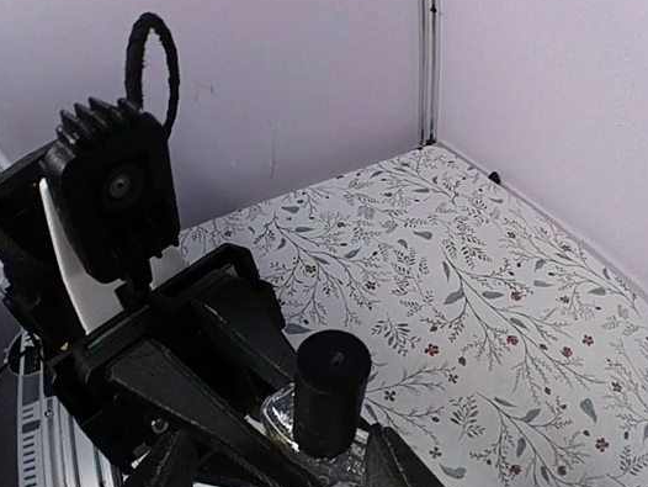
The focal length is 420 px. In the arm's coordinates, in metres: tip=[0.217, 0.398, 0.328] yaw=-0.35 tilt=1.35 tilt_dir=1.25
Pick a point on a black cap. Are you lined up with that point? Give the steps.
Black cap: at (334, 360)
Going straight down, the gripper lands at: (283, 464)
Offset right in the picture ~ 0.016 m
Offset up in the picture ~ 0.003 m
Picture right, in the arm's axes = (cos(yaw), sin(yaw)) = (cos(-0.35), sin(-0.35)) = (0.939, -0.343)
Picture up, in the arm's axes = (-sin(yaw), cos(yaw)) = (0.343, 0.939)
Move = offset right * picture right + offset up * picture up = 0.016 * (0.939, -0.343) + 0.003 * (0.343, 0.939) = (0.016, -0.003) m
Target = tip + move = (0.217, 0.398) + (0.016, -0.003) = (0.233, 0.395) m
Distance to move = sqrt(0.016**2 + (-0.003)**2) = 0.016 m
Lined up (within 0.02 m)? 0.016 < 0.02, so yes
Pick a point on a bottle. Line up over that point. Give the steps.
Bottle: at (312, 416)
Going straight down, the gripper lands at: (283, 464)
Offset right in the picture ~ 0.010 m
Offset up in the picture ~ -0.002 m
Picture right, in the arm's axes = (cos(yaw), sin(yaw)) = (cos(-0.35), sin(-0.35)) = (0.939, -0.343)
Picture up, in the arm's axes = (-sin(yaw), cos(yaw)) = (0.343, 0.939)
Move = offset right * picture right + offset up * picture up = 0.010 * (0.939, -0.343) + (-0.002) * (0.343, 0.939) = (0.009, -0.005) m
Target = tip + move = (0.217, 0.398) + (0.009, -0.005) = (0.226, 0.393) m
Distance to move = sqrt(0.009**2 + (-0.005)**2) = 0.010 m
Lined up before moving (within 0.02 m)? 0.010 < 0.02, so yes
